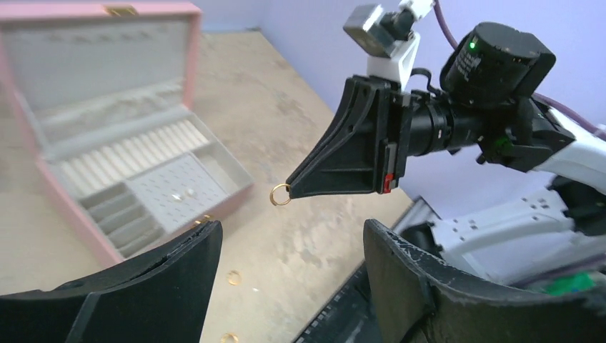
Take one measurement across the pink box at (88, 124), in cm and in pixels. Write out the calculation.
Actual span ≈ 23.2 cm
Opposite edges: (26, 144), (192, 93)
Apparent span = √((192 - 26)² + (144 - 93)²) = 174 px
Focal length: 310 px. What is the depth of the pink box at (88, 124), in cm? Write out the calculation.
Distance = focal length · actual span / apparent span = 310 · 23.2 / 174 = 41.3 cm
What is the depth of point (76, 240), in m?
0.407
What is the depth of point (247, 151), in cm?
65.1
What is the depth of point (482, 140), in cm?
31.5
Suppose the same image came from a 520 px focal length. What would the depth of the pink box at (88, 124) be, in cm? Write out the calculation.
Distance = focal length · actual span / apparent span = 520 · 23.2 / 174 = 69.3 cm
